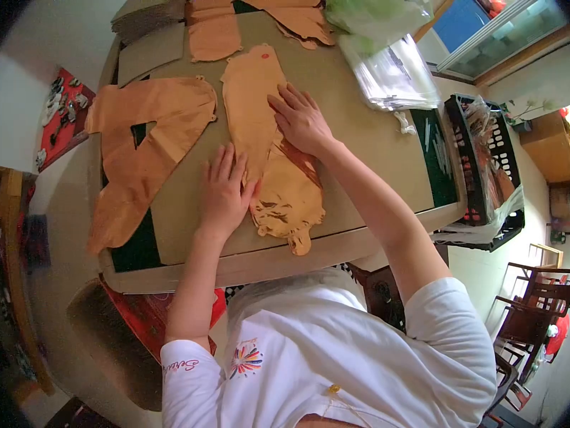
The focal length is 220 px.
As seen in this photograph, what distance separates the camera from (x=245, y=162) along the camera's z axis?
1.235 feet

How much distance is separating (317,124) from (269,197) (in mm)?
154

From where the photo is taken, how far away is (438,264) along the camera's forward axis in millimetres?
243

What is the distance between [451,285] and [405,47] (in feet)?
1.96

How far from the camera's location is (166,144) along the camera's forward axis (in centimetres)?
36.1

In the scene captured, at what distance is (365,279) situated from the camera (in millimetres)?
838

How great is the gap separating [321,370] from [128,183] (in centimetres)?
46.4

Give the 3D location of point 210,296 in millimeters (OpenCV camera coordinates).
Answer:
(-126, 139, 338)

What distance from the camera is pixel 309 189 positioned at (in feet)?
1.27

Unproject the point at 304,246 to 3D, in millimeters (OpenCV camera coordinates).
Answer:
(35, 58, 386)

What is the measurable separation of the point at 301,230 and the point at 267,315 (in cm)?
15.9

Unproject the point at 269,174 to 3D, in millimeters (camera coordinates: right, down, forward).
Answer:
(-27, -70, 386)

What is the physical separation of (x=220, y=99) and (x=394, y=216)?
0.38m

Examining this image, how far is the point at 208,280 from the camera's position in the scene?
325 mm

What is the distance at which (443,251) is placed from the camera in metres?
0.77

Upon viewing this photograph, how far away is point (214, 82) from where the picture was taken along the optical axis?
0.37 m

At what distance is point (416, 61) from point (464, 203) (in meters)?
0.41

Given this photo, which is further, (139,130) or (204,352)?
(139,130)

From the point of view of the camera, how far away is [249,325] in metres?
0.32
